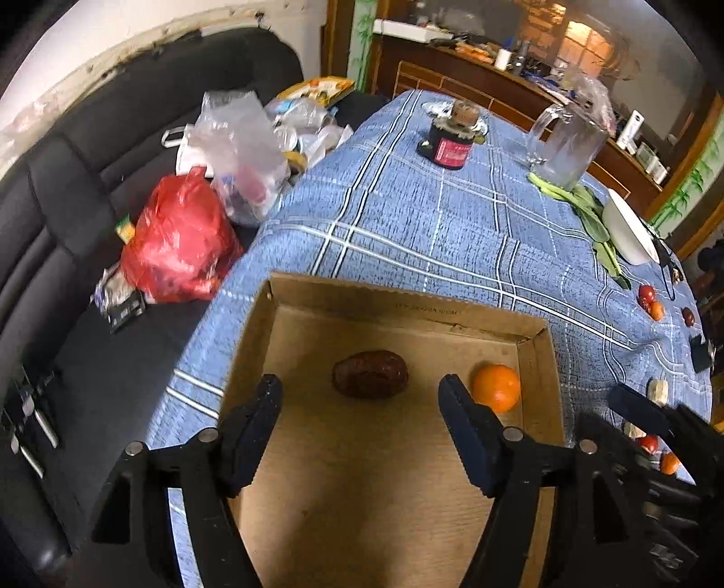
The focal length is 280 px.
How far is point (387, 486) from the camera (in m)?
0.141
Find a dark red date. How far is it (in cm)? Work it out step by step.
Location: (370, 374)
Opposite edges: (331, 374), (408, 374)
Span in the image = 408 - 331 = 77 px
True span ~ 4.5 cm
Distance = focal length * true span / span in the image = 280 * 4.5 / 77 = 16.4 cm
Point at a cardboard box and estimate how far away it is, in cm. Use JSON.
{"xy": [541, 362], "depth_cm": 17.6}
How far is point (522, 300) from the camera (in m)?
0.226
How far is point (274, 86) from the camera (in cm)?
75.2
